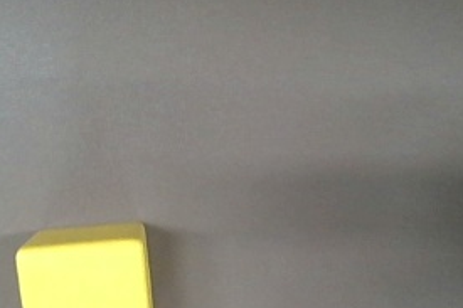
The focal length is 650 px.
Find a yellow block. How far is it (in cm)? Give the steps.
Location: (83, 275)
Endpoints: (22, 302), (151, 290)
Size in the image = sqrt((151 - 22)^2 + (302 - 290)^2) = 130 px
Actual size: about 5.1 cm
Depth = focal length * actual size / size in the image = 650 * 5.1 / 130 = 25.5 cm
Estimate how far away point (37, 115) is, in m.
0.29
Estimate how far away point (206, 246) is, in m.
0.31
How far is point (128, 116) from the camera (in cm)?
29.6
